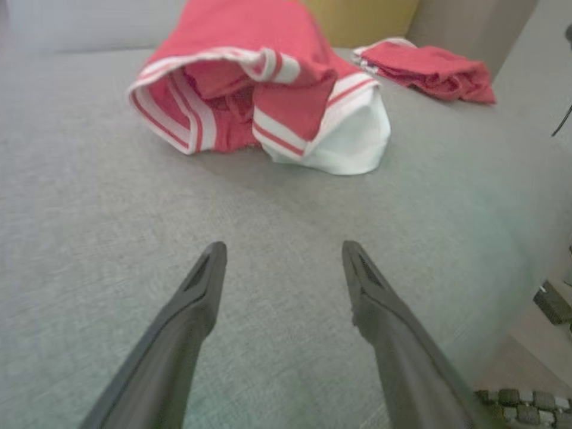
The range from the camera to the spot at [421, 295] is 16.9 cm.
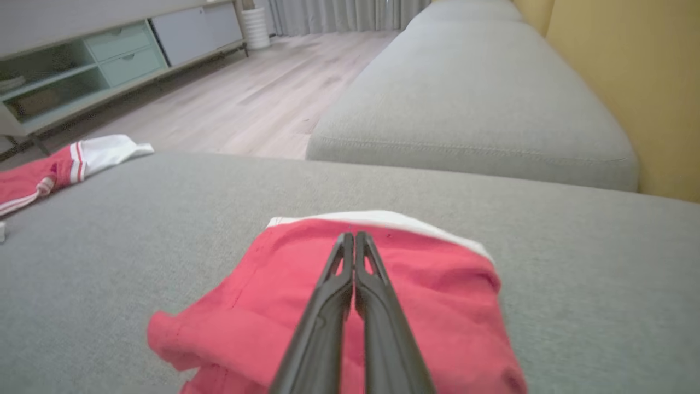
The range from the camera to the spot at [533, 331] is 16.3 cm.
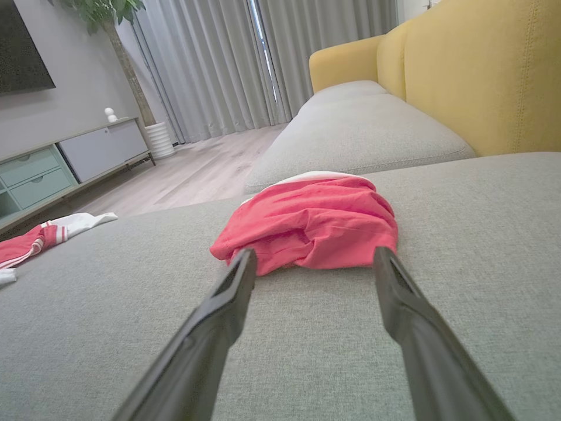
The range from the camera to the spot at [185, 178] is 235.2 cm.
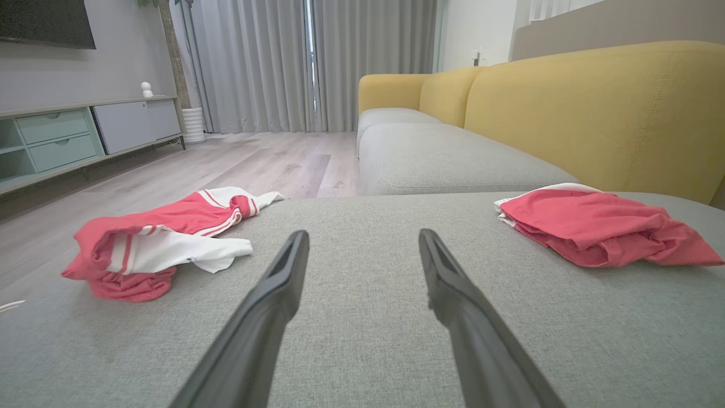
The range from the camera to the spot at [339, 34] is 325.6 cm.
